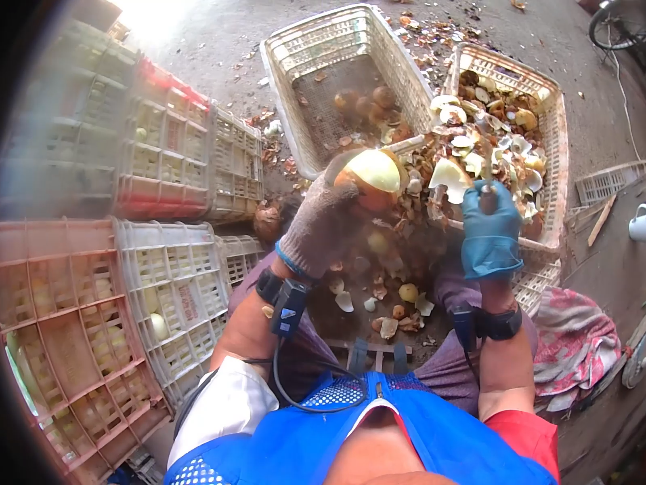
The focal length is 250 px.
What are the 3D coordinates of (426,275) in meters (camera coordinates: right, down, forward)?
(0.312, 0.102, 0.707)

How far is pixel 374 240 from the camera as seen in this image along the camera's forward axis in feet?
2.13

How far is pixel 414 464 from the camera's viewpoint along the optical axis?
0.437ft

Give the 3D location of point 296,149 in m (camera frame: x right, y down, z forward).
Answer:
(-0.065, -0.206, 0.529)

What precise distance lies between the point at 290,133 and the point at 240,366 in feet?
1.57

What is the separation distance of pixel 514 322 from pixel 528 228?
43.3 centimetres

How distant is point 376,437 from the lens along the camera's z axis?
175mm

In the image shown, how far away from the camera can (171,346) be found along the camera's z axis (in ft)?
1.17

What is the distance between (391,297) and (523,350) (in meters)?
0.53

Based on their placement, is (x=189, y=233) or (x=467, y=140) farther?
(x=189, y=233)

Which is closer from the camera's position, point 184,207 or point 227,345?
point 227,345

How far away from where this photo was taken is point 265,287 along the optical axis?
30.3 cm

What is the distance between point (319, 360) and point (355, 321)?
407mm

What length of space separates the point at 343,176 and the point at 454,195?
0.18 metres

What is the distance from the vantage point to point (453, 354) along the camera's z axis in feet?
1.22

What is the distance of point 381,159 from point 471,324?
0.23 metres

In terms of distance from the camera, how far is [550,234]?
42.3 centimetres

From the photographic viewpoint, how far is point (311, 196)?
0.28m

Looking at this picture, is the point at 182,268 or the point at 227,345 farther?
the point at 182,268

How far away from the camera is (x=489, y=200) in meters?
0.23

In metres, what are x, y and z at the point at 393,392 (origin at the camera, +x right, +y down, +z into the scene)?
(0.080, 0.183, 0.255)
